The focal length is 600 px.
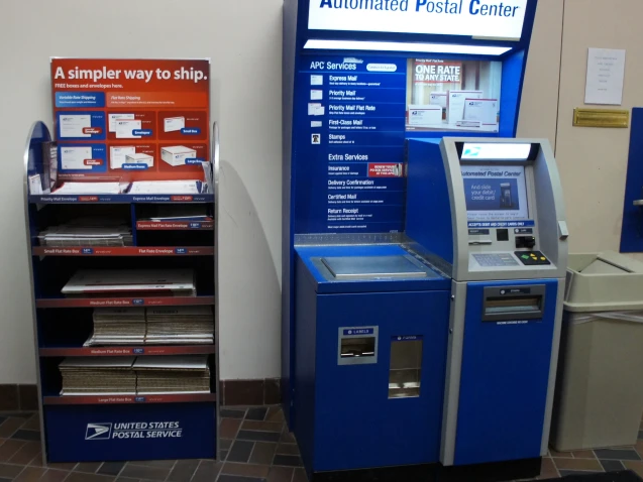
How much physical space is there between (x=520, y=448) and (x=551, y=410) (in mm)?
323

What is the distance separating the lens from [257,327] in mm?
3414

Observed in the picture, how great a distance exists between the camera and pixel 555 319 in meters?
2.70

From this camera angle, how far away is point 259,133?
3.20 meters

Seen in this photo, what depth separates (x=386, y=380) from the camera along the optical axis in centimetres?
260

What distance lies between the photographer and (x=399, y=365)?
2.70m

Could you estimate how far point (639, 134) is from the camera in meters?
3.72

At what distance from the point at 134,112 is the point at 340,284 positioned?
1.45 metres

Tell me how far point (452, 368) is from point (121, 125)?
2.02 m

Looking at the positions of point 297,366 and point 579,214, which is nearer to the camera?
point 297,366

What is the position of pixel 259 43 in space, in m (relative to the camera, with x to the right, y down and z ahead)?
(-0.33, -1.04, 3.12)

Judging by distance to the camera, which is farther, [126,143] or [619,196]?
[619,196]

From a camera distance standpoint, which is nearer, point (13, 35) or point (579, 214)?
point (13, 35)

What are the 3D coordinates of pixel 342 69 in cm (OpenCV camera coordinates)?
(10, -85, 294)

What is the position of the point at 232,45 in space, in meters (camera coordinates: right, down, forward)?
(-0.47, -1.02, 3.10)

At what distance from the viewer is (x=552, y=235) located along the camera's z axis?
2.67m

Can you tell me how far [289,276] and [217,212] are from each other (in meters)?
0.65

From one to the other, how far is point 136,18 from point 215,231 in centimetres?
124

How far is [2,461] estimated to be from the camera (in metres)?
2.86

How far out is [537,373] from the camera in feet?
8.94

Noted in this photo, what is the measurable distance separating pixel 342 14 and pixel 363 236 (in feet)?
3.60
